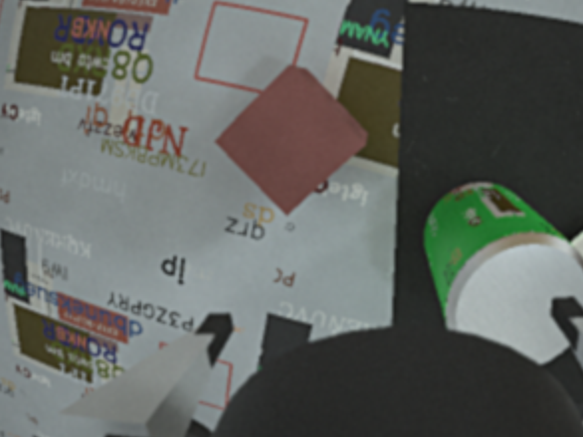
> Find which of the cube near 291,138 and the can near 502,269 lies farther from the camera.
The cube is further.
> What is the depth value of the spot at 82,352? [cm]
Roughly 37.7 centimetres from the viewpoint.
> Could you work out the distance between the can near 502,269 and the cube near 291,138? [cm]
Looks like 12.3 centimetres.
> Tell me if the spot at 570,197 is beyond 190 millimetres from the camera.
Yes
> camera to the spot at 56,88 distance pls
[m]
Somewhere near 0.308 metres.
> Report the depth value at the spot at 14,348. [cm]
It's about 39.7 centimetres away.
